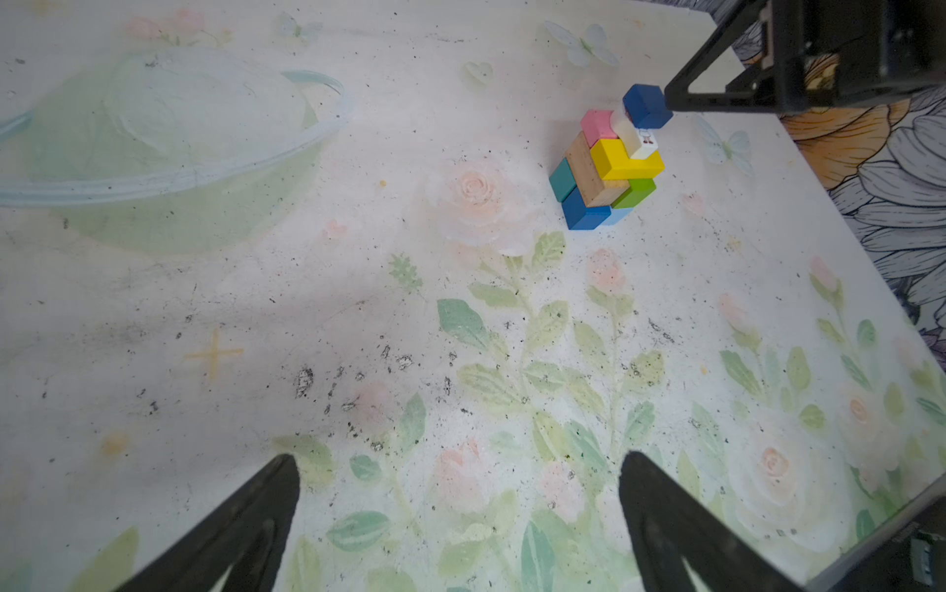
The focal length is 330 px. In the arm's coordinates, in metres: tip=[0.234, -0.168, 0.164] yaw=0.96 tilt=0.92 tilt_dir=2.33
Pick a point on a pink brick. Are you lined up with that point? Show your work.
Pink brick: pixel (596, 122)
Where the gripper would land if lowered straight down: (401, 460)
Gap right in the image ≈ 0.146 m
Gap up in the image ≈ 0.249 m
Image right, in the arm's axes = (cos(yaw), sin(yaw)) = (cos(0.96), sin(0.96)) = (0.574, 0.819)
Image up, in the arm's axes = (-sin(yaw), cos(yaw)) = (-0.819, 0.574)
Move = gap right * image right + gap up * image up = 0.146 * (0.574, 0.819) + 0.249 * (-0.819, 0.574) = (-0.120, 0.262) m
Target = tip + move = (0.234, -0.168) + (-0.120, 0.262) = (0.114, 0.094) m
Distance to move = sqrt((-0.120)^2 + 0.262^2) = 0.288 m
Lined up (within 0.02 m)? 0.288 >= 0.02, so no
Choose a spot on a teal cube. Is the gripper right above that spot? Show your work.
Teal cube: pixel (562, 179)
Where the gripper would land if lowered straight down: (401, 460)
Gap right in the image ≈ 0.145 m
Gap up in the image ≈ 0.238 m
Image right, in the arm's axes = (cos(yaw), sin(yaw)) = (cos(0.96), sin(0.96)) = (0.574, 0.819)
Image up, in the arm's axes = (-sin(yaw), cos(yaw)) = (-0.819, 0.574)
Move = gap right * image right + gap up * image up = 0.145 * (0.574, 0.819) + 0.238 * (-0.819, 0.574) = (-0.112, 0.255) m
Target = tip + move = (0.234, -0.168) + (-0.112, 0.255) = (0.122, 0.087) m
Distance to move = sqrt((-0.112)^2 + 0.255^2) = 0.279 m
Lined up (within 0.02 m)? 0.279 >= 0.02, so no
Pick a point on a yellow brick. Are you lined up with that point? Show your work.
Yellow brick: pixel (622, 159)
Where the gripper would land if lowered straight down: (401, 460)
Gap right in the image ≈ 0.165 m
Gap up in the image ≈ 0.214 m
Image right, in the arm's axes = (cos(yaw), sin(yaw)) = (cos(0.96), sin(0.96)) = (0.574, 0.819)
Image up, in the arm's axes = (-sin(yaw), cos(yaw)) = (-0.819, 0.574)
Move = gap right * image right + gap up * image up = 0.165 * (0.574, 0.819) + 0.214 * (-0.819, 0.574) = (-0.081, 0.258) m
Target = tip + move = (0.234, -0.168) + (-0.081, 0.258) = (0.153, 0.090) m
Distance to move = sqrt((-0.081)^2 + 0.258^2) = 0.270 m
Lined up (within 0.02 m)? 0.270 >= 0.02, so no
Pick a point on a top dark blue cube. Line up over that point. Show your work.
Top dark blue cube: pixel (646, 105)
Where the gripper would land if lowered straight down: (401, 460)
Gap right in the image ≈ 0.170 m
Gap up in the image ≈ 0.242 m
Image right, in the arm's axes = (cos(yaw), sin(yaw)) = (cos(0.96), sin(0.96)) = (0.574, 0.819)
Image up, in the arm's axes = (-sin(yaw), cos(yaw)) = (-0.819, 0.574)
Move = gap right * image right + gap up * image up = 0.170 * (0.574, 0.819) + 0.242 * (-0.819, 0.574) = (-0.101, 0.278) m
Target = tip + move = (0.234, -0.168) + (-0.101, 0.278) = (0.133, 0.110) m
Distance to move = sqrt((-0.101)^2 + 0.278^2) = 0.296 m
Lined up to begin with (within 0.02 m)? 0.296 >= 0.02, so no
